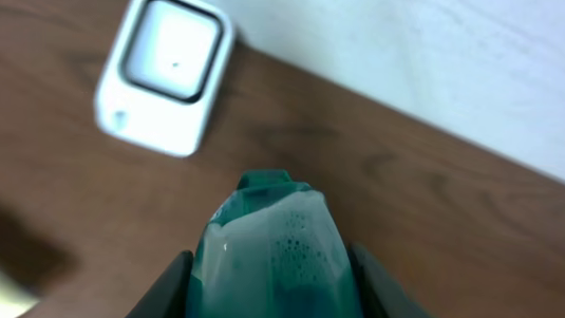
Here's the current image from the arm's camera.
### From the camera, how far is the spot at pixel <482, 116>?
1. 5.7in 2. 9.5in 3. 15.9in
3

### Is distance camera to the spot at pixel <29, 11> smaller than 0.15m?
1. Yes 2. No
2

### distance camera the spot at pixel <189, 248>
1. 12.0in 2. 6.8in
1

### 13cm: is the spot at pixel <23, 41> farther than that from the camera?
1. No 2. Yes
2

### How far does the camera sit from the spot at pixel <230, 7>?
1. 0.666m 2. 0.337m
2

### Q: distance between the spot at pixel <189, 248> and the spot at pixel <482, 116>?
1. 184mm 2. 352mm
2

